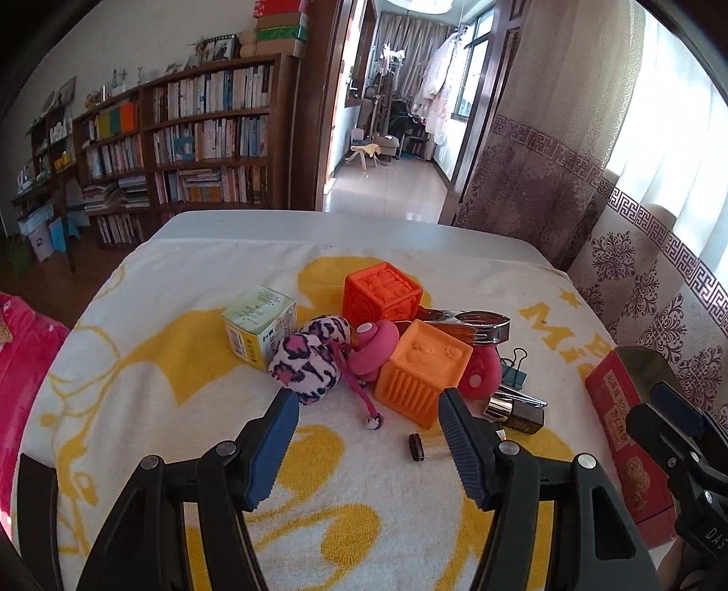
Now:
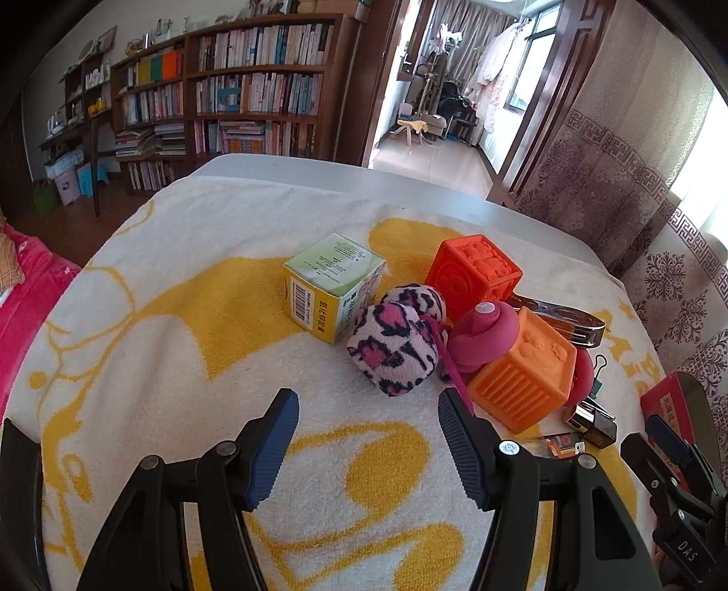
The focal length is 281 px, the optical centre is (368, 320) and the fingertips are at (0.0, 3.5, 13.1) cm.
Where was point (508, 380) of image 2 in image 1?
[401, 383]
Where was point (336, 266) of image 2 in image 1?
[257, 311]
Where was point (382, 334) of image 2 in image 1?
[288, 358]
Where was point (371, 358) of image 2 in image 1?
[283, 377]
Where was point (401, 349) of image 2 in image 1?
[302, 368]
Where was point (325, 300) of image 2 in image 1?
[249, 338]
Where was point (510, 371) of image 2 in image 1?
[399, 376]
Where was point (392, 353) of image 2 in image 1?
[296, 371]
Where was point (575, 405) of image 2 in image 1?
[488, 397]
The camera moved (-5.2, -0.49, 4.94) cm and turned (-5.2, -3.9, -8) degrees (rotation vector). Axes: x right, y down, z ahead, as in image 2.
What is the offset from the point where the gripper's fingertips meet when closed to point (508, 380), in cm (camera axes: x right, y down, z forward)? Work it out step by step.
Match in image 1: (401, 383)
Lens distortion: too large to triangulate
Depth by eye ≈ 15.0 cm
Right of the camera ≈ 8.4 cm
Down from the camera ≈ 3.6 cm
From the fingertips = (right, down, depth) - fingertips = (8.4, 3.6, 15.0) - (0.0, 3.5, 13.1) = (8.4, 0.1, 1.9) cm
Between the fingers? no
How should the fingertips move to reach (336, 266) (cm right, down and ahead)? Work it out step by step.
Match in image 1: (257, 311)
Lens distortion: too large to triangulate
Depth by eye ≈ 16.7 cm
Right of the camera = (x - centre x) * depth / focal length = (336 - 368) * 16.7 / 281 = -1.9 cm
Down from the camera = (y - centre y) * depth / focal length = (266 - 320) * 16.7 / 281 = -3.2 cm
From the fingertips = (right, down, depth) - fingertips = (-1.9, -3.2, 16.7) - (0.0, 3.5, 13.1) = (-1.9, -6.7, 3.6) cm
Between the fingers? no
